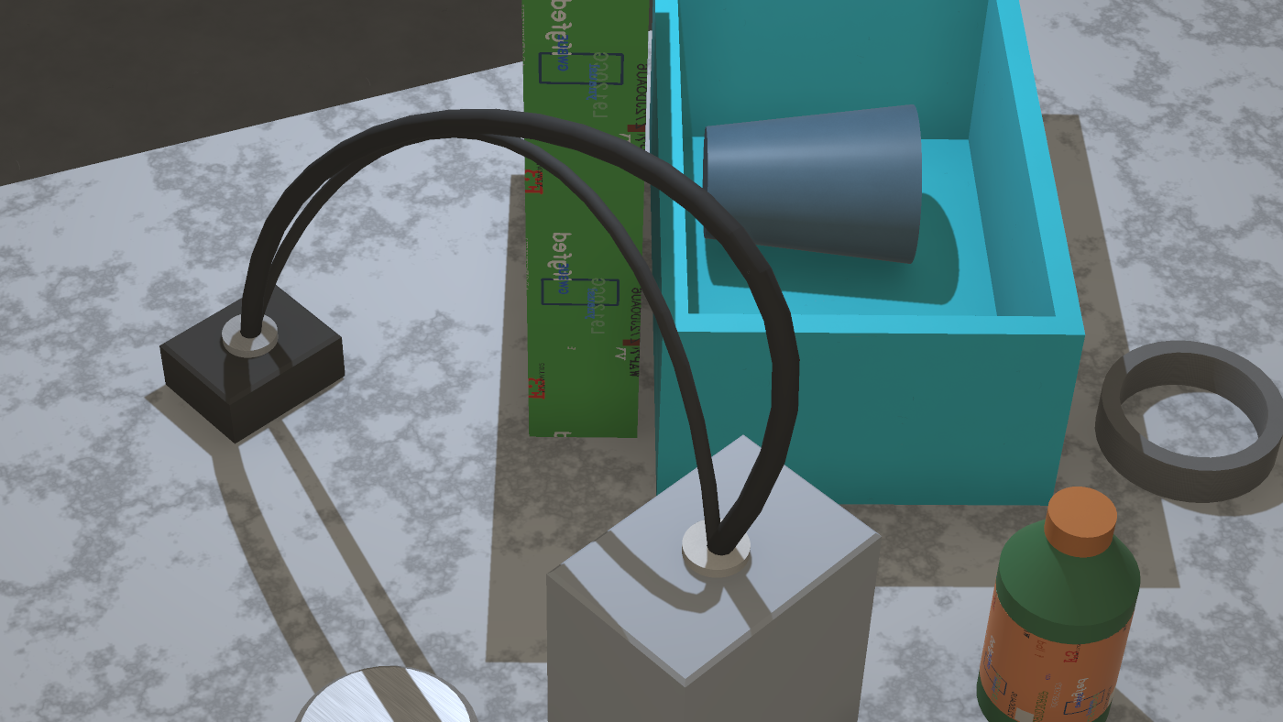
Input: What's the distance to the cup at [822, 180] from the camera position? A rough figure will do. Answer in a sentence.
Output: The depth is 4ft.
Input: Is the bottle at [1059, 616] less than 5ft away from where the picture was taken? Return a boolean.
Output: true
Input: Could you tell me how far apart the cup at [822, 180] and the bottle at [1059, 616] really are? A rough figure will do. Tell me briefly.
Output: roughly 1ft
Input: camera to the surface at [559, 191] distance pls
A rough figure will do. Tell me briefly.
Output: 4ft.
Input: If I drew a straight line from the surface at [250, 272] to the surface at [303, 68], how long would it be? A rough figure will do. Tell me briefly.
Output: approx 4ft
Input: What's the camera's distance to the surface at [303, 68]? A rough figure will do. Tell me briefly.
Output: Estimated at 8ft.
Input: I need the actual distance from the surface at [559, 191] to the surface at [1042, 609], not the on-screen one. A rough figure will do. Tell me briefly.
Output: Estimated: 1ft.
